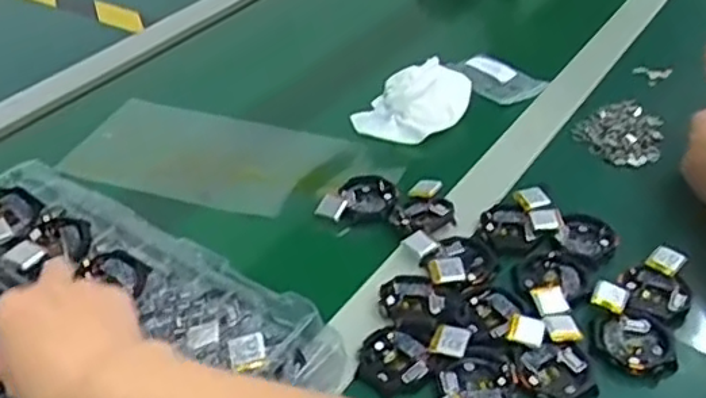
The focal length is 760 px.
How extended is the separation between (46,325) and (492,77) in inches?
20.31

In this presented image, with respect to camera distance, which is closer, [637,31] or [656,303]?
[656,303]

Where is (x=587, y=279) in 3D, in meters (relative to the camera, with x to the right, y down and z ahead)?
(0.166, 0.057, 0.536)

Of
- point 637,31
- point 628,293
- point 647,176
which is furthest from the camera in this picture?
point 637,31

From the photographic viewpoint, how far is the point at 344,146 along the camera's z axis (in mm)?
703

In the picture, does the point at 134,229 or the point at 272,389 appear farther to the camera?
the point at 134,229

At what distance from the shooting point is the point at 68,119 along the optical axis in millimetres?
757

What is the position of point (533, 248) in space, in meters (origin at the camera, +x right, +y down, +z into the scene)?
(0.135, 0.037, 0.566)

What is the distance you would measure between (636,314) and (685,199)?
152 mm

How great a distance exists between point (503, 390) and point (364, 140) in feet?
1.002

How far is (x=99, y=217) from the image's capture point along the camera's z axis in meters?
0.546

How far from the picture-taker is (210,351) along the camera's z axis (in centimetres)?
45.5

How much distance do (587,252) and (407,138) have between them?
209 millimetres

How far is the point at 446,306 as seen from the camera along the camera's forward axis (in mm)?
522

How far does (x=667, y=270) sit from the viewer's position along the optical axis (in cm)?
53.6

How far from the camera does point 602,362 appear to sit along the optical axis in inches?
19.13

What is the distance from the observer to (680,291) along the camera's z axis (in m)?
0.524

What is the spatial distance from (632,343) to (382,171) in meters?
0.273

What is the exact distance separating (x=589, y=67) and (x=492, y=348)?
402 millimetres

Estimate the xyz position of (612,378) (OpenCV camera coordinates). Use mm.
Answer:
(165, 114, 481)

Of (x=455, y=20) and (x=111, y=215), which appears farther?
(x=455, y=20)

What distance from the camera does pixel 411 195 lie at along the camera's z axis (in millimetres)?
623

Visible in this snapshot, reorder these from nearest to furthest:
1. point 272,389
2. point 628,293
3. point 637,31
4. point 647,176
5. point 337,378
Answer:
point 272,389
point 337,378
point 628,293
point 647,176
point 637,31
